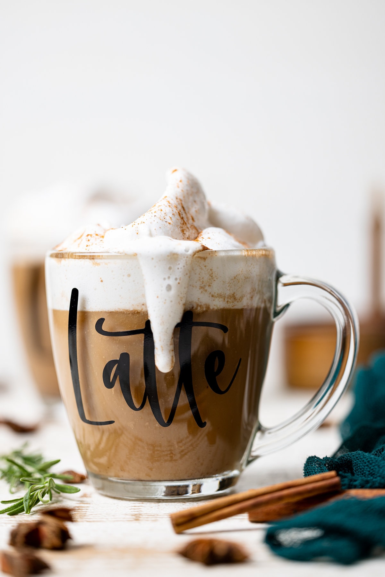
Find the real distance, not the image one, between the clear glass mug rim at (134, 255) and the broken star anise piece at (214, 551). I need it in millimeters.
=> 111 mm
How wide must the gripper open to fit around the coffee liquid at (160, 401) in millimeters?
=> 77 mm
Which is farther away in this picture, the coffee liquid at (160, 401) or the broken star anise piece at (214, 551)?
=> the coffee liquid
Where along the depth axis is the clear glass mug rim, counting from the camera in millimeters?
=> 346 mm
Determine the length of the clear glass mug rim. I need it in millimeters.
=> 89 mm
